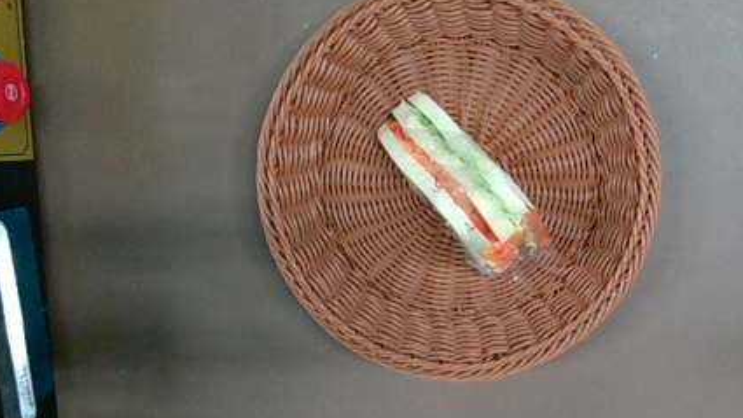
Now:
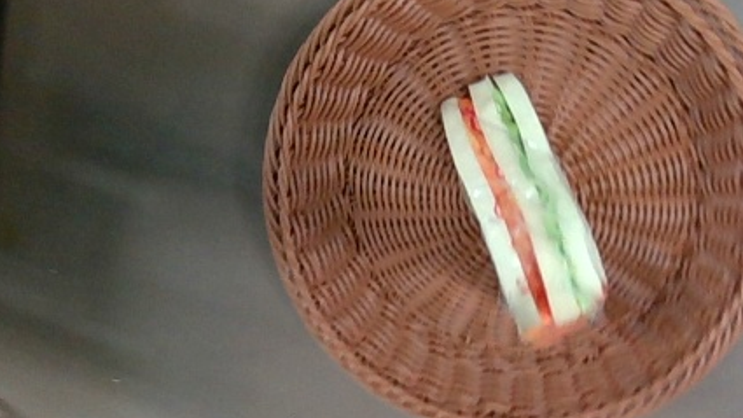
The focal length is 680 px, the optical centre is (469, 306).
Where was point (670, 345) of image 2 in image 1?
[610, 253]
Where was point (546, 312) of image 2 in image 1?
[492, 238]
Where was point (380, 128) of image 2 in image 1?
[339, 167]
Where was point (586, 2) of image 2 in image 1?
[454, 24]
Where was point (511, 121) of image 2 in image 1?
[428, 123]
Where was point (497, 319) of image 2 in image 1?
[475, 283]
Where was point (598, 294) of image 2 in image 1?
[527, 215]
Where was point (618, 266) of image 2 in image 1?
[551, 209]
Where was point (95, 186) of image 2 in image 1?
[139, 289]
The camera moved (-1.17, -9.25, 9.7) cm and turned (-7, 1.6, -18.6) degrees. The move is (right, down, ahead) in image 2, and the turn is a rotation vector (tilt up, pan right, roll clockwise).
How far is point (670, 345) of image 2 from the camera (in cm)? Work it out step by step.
Same point in image 1: (610, 253)
Lens distortion: small
Corrected for the turn = (610, 253) rotated by (7, -1.6, 18.6) degrees = (615, 216)
Shift in y = 216 - 345 = -129 px
Pixels from centre = 216 - 306 = -90 px
Depth = (focal length * move down - pixels from centre * move ahead) / shift = (680 * (-9.25) - (-90) * 9.7) / (-129) = (-6290 - (-873)) / (-129) = -5417 / (-129) = 42.0 cm
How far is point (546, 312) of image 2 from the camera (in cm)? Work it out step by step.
Same point in image 1: (492, 238)
Lens distortion: small
Corrected for the turn = (492, 238) rotated by (7, -1.6, 18.6) degrees = (508, 162)
Shift in y = 162 - 312 = -150 px
Pixels from centre = 162 - 306 = -144 px
Depth = (focal length * move down - pixels from centre * move ahead) / shift = (680 * (-9.25) - (-144) * 9.7) / (-150) = (-6290 - (-1396.8)) / (-150) = -4893.2 / (-150) = 32.6 cm
